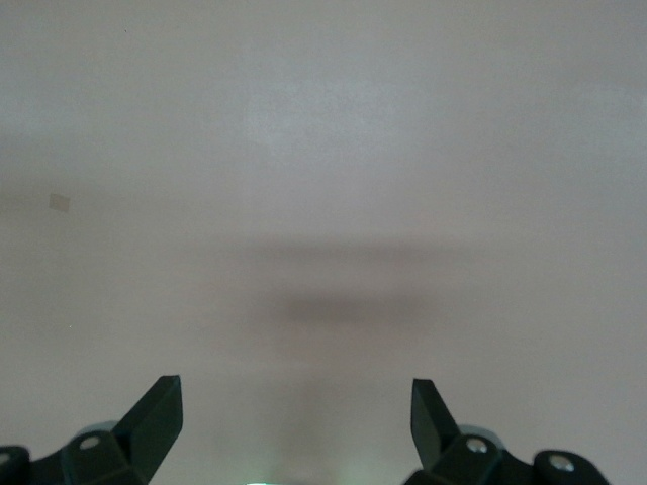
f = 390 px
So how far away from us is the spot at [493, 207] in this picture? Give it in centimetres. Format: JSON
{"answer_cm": 56.1}

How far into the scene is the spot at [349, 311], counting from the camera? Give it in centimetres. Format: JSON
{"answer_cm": 59.1}

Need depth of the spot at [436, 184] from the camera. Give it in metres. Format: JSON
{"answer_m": 0.558}

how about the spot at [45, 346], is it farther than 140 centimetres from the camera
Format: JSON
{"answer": false}

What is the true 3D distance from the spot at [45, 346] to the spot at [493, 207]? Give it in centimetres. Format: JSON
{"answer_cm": 71.7}

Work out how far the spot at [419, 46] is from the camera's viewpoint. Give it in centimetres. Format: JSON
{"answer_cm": 52.6}

